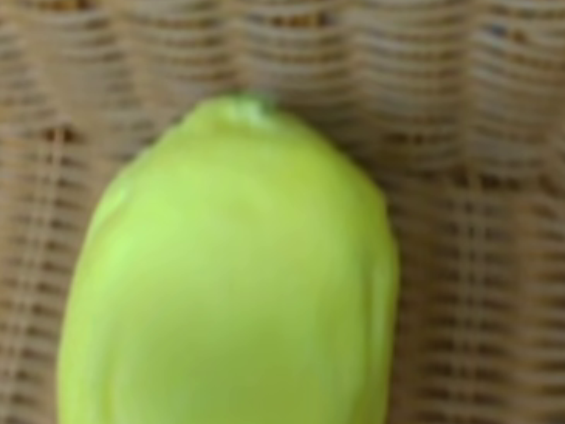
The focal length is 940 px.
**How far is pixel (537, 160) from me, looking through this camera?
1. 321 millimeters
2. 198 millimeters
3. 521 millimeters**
2

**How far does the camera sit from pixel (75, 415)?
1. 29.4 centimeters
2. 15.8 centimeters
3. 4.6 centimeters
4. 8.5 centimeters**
2

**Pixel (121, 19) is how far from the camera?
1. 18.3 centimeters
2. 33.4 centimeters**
1

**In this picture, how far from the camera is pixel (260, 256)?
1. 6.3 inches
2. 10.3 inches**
1

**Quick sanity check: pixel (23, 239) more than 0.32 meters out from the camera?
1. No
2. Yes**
1

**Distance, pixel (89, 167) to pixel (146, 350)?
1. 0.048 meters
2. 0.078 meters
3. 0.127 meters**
2

